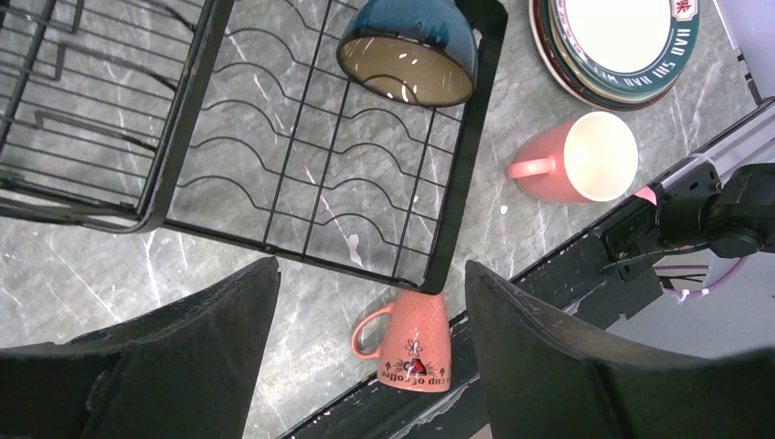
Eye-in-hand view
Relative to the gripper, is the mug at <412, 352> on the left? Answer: No.
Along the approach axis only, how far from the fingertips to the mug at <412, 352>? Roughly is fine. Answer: Approximately 2 inches.
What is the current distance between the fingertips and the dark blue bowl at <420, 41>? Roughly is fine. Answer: Approximately 8 inches.
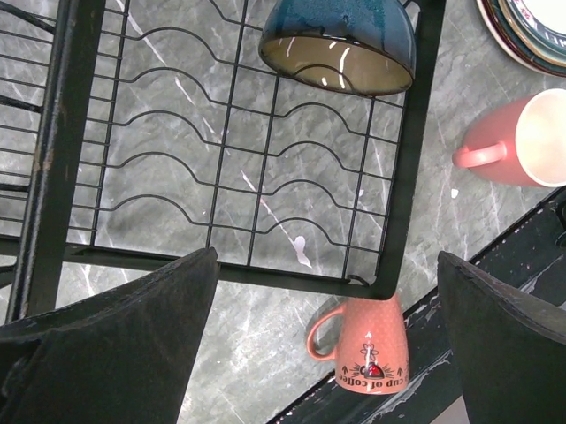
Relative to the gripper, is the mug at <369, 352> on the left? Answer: No.
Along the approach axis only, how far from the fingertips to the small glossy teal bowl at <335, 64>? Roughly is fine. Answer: Approximately 9 inches.
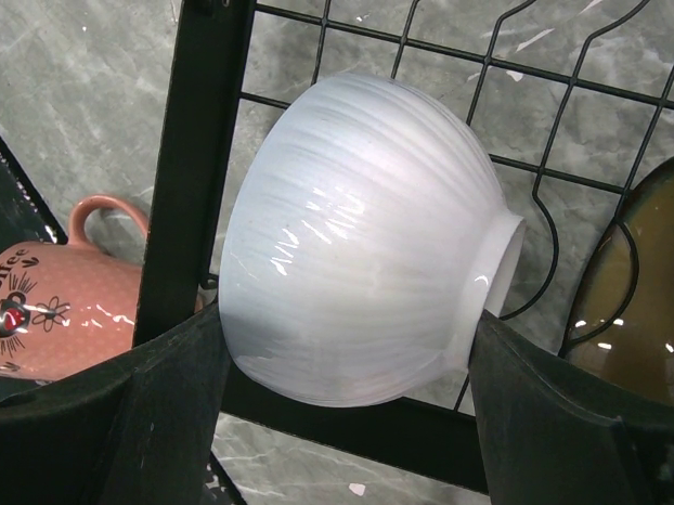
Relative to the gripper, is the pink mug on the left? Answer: Yes.
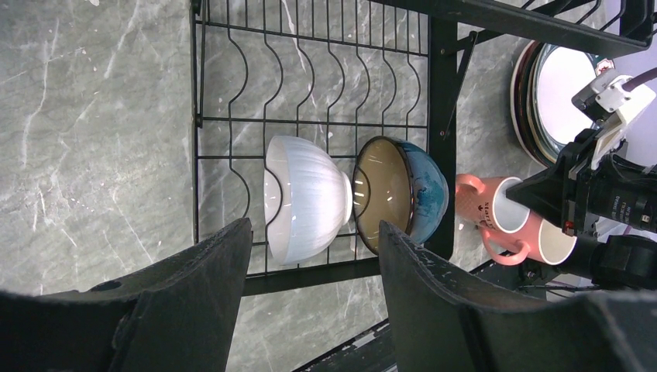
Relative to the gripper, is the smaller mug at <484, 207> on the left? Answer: No.
